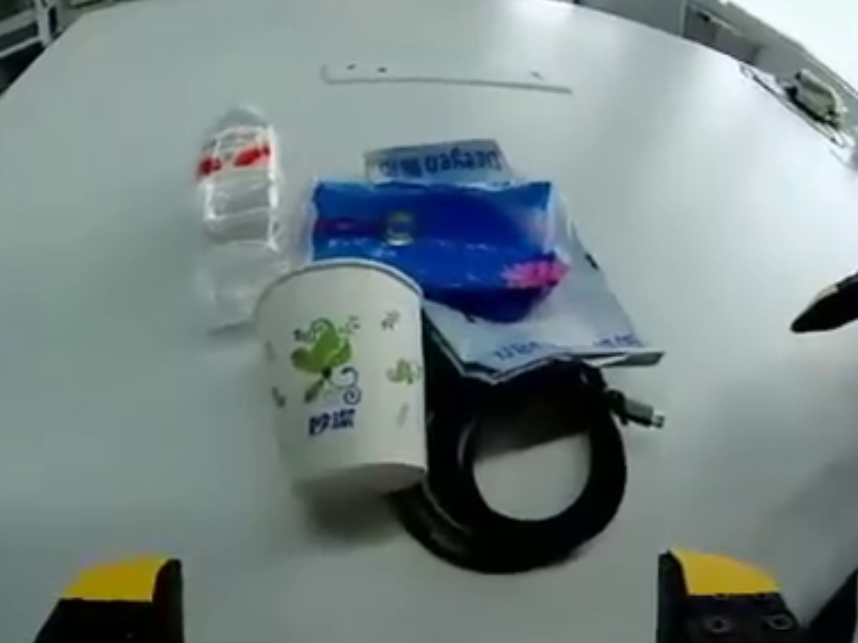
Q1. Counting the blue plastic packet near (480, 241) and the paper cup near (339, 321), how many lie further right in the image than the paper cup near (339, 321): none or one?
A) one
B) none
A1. A

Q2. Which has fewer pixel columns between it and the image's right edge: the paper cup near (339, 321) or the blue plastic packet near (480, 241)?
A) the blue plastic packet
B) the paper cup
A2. A

